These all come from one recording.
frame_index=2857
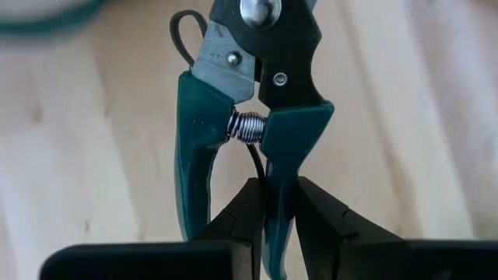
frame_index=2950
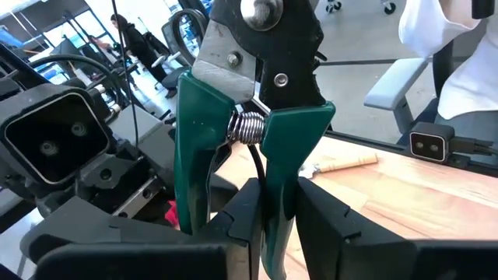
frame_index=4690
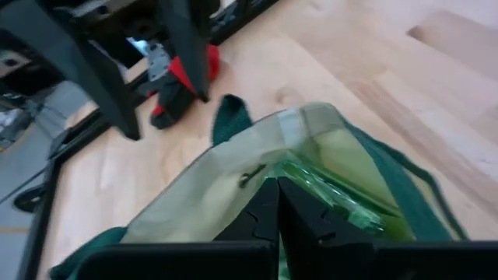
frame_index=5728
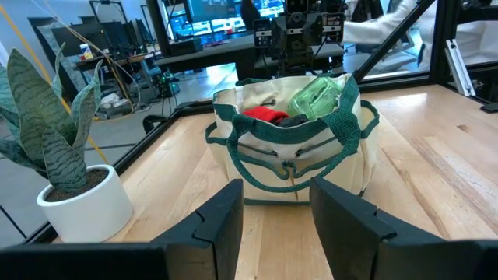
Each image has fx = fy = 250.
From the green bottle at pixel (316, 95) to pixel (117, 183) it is 0.29m.
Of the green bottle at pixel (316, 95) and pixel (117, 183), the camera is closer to the green bottle at pixel (316, 95).
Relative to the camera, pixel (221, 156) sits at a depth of 0.31m.
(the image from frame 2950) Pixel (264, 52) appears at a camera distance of 0.08m.
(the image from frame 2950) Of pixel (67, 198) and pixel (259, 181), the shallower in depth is pixel (259, 181).
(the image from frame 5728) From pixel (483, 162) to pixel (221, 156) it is 0.36m.
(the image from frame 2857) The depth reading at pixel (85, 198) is 0.18m.
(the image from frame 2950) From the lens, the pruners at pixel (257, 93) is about 0.09m away.
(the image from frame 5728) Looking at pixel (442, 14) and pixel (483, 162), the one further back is pixel (442, 14).
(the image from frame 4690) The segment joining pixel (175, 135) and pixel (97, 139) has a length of 0.17m.
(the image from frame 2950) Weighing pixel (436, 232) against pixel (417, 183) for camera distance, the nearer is pixel (436, 232).
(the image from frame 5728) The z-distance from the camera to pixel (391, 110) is 0.55m.
